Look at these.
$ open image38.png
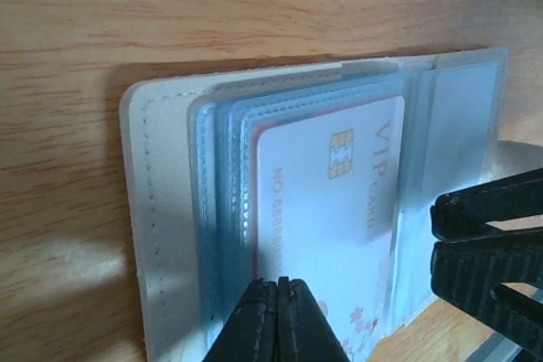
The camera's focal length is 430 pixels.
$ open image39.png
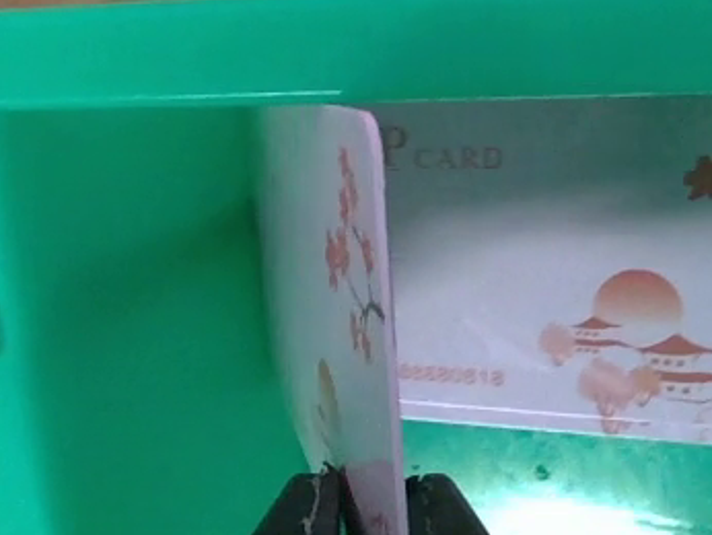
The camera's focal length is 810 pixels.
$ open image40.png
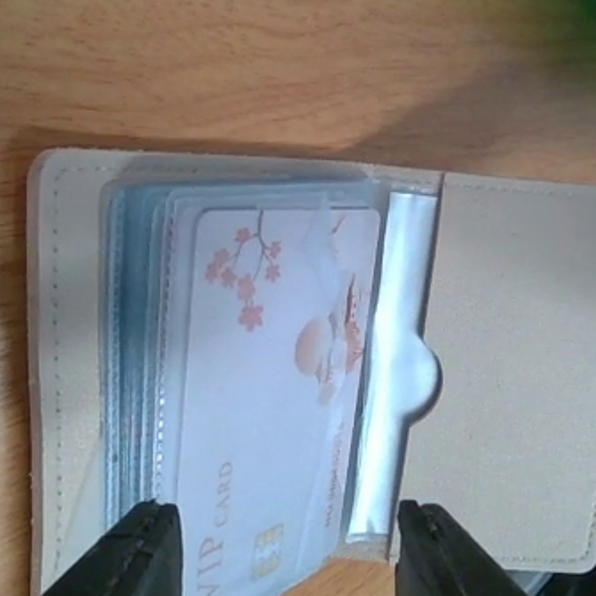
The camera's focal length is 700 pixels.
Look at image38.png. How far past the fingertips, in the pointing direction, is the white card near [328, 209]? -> 0.7 inches
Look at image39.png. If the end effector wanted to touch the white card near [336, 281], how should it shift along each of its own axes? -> left by 0.1 inches, then up by 1.1 inches, then forward by 0.3 inches
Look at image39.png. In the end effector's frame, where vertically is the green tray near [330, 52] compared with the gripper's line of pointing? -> up by 2.2 inches
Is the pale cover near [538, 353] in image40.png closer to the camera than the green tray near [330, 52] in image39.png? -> no
